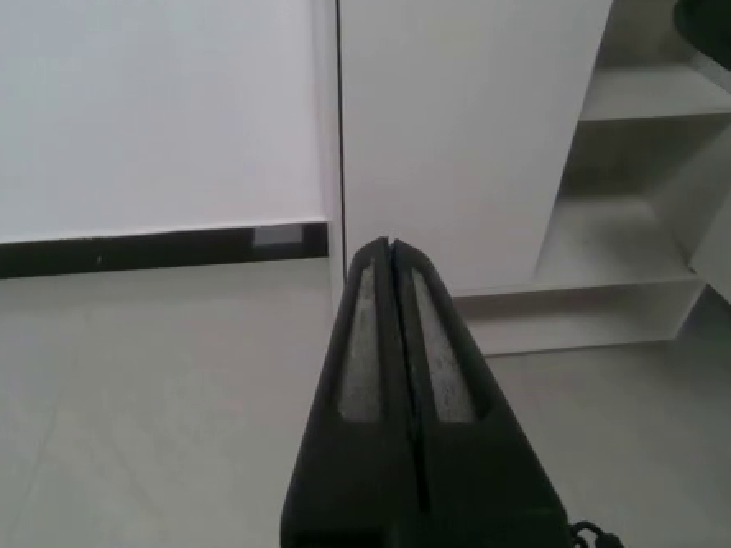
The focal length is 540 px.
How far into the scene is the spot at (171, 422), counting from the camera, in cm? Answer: It's 60.7 cm away.
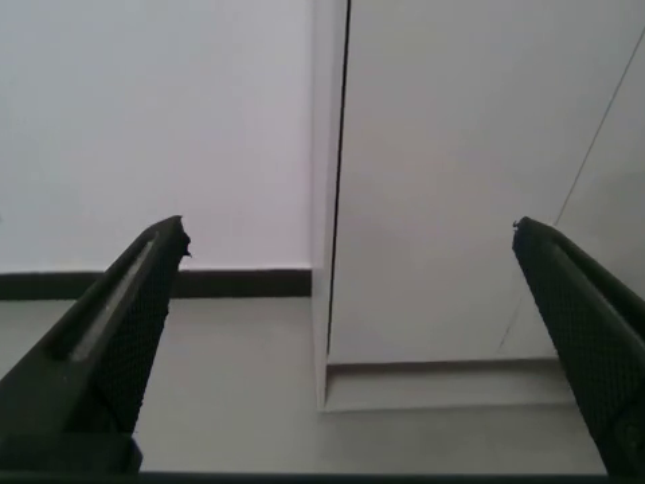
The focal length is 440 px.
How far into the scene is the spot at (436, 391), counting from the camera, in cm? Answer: It's 61.3 cm away.
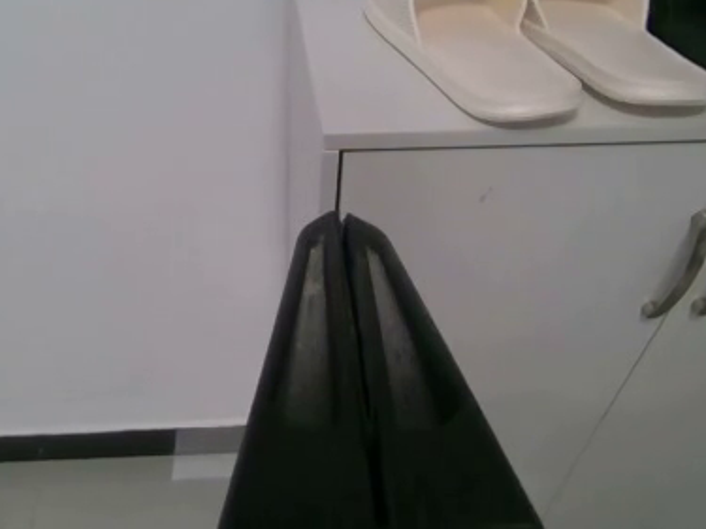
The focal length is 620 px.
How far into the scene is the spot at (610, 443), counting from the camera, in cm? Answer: It's 50.3 cm away.
